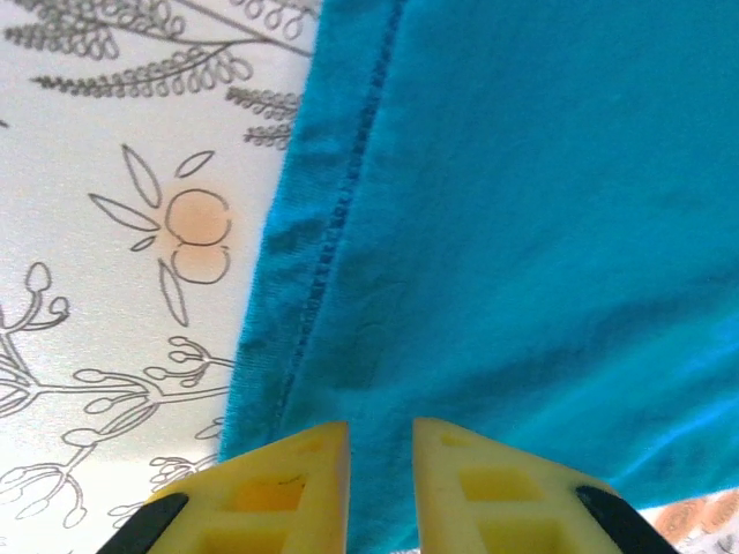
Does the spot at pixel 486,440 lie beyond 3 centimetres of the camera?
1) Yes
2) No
1) Yes
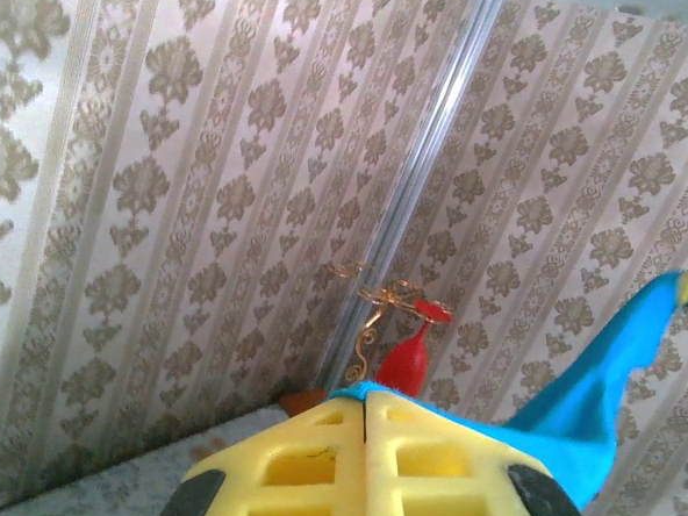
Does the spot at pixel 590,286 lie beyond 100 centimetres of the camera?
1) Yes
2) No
2) No
